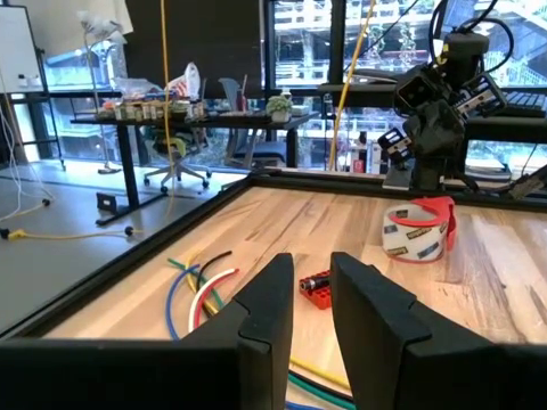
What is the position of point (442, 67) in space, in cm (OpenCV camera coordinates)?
(26.0, -21.1, 56.5)

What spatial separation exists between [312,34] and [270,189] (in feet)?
10.027

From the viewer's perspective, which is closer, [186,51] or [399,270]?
[399,270]

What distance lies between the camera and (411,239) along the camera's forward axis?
47.8 cm

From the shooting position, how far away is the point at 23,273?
2.228 meters

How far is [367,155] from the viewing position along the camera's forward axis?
3.396 m

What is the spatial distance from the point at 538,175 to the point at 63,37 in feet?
16.198

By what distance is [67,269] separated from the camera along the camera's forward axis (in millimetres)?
2266

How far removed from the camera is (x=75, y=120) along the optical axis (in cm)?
268.0

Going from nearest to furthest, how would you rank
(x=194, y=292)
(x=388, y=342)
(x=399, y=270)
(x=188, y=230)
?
(x=388, y=342)
(x=194, y=292)
(x=399, y=270)
(x=188, y=230)

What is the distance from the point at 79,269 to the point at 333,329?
90.50 inches

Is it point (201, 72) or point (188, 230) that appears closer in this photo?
point (188, 230)

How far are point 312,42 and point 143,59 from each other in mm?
1752

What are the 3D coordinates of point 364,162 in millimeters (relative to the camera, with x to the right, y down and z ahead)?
(841, -397, 3431)

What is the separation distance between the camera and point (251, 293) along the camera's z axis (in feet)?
0.250

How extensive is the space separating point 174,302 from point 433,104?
445 millimetres

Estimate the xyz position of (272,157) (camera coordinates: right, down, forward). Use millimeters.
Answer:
(-5, -404, 3164)

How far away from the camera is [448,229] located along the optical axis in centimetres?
49.5

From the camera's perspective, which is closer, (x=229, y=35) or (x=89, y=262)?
(x=89, y=262)

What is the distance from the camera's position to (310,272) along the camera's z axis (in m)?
0.469

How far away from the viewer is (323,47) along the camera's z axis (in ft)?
11.218

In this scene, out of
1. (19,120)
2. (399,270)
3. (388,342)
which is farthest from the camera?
(19,120)

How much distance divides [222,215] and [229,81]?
104.49 inches
